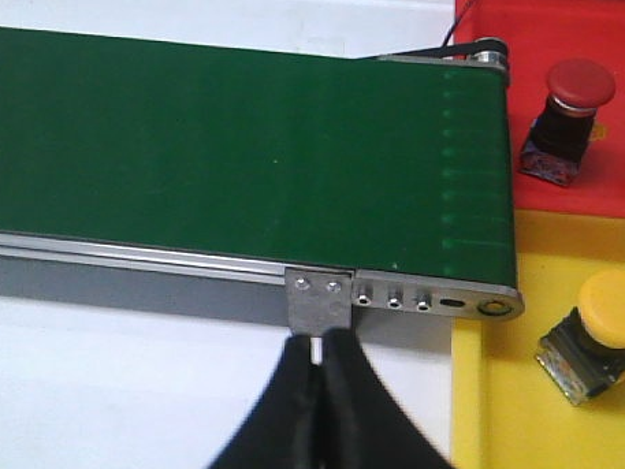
(1) distance camera the spot at [250, 419]
Solution: approx. 8.6 cm
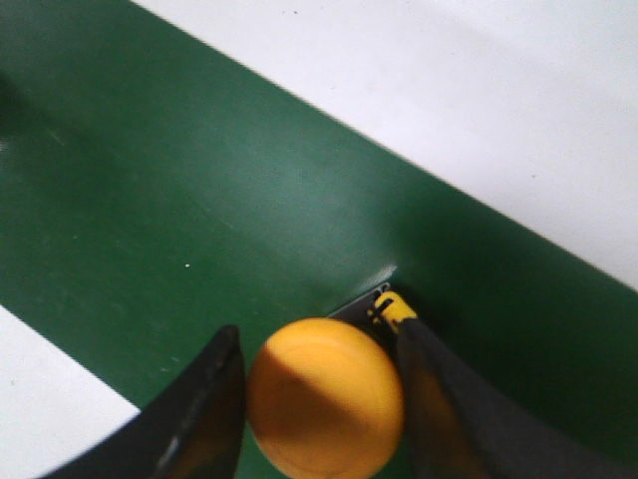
(2) distance camera the spot at [324, 273]
Solution: approx. 19.3 cm
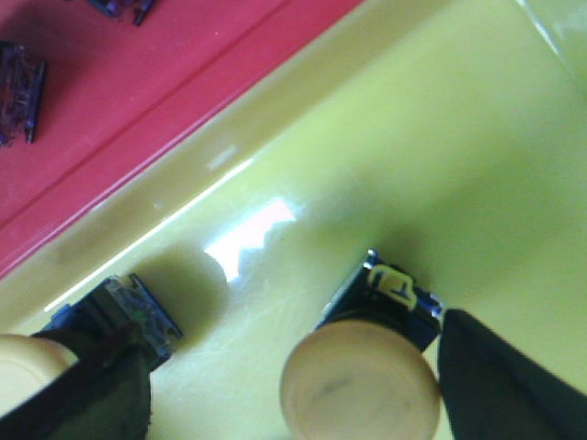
(3) distance camera the spot at [395, 352]
Solution: approx. 11.5 cm
